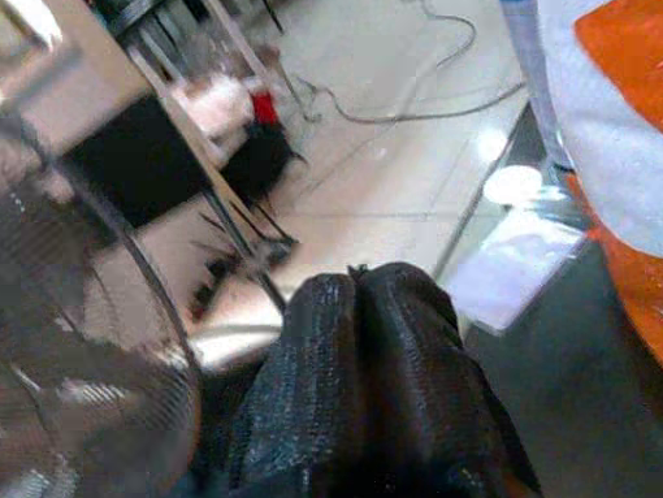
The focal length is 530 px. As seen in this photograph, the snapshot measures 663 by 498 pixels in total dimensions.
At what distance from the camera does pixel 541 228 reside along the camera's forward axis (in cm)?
34.3

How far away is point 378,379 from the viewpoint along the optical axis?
0.07 meters

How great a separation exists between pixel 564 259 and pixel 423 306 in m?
0.27

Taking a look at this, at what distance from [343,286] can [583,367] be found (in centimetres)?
22.6

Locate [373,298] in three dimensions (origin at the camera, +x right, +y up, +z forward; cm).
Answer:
(0.7, -0.8, 8.4)

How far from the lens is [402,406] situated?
2.52 inches

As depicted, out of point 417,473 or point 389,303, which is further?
point 389,303

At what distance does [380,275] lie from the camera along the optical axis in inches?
3.49

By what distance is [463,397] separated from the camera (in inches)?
2.48

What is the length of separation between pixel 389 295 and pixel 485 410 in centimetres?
2.4

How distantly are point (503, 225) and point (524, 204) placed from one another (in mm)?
22

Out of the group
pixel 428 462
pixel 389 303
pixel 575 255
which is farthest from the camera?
pixel 575 255

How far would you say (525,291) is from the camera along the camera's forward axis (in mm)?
319

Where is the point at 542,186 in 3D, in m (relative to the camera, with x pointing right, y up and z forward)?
(0.146, 0.043, 0.368)

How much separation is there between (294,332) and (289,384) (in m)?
0.01

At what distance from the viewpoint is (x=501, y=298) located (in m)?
0.33

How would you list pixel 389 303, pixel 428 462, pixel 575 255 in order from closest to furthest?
pixel 428 462 → pixel 389 303 → pixel 575 255

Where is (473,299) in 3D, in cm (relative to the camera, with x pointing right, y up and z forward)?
(8.9, -3.2, 33.5)

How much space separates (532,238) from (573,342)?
0.272 ft

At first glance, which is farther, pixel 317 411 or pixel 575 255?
pixel 575 255

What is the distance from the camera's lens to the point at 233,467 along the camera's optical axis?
0.198 feet

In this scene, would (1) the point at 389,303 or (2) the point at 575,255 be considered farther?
(2) the point at 575,255

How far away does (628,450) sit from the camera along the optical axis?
0.23m
